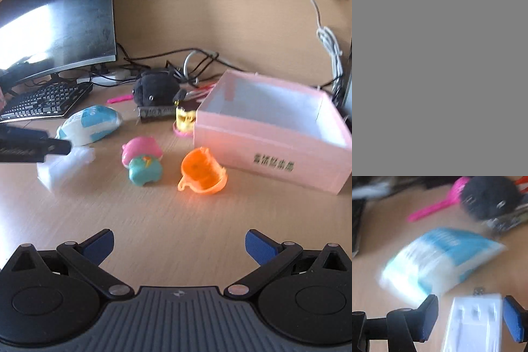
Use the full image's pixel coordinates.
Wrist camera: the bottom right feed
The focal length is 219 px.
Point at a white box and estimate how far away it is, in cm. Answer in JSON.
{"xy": [473, 329], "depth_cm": 18.2}
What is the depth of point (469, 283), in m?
0.246
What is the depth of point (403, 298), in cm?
23.8
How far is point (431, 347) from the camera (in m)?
0.191
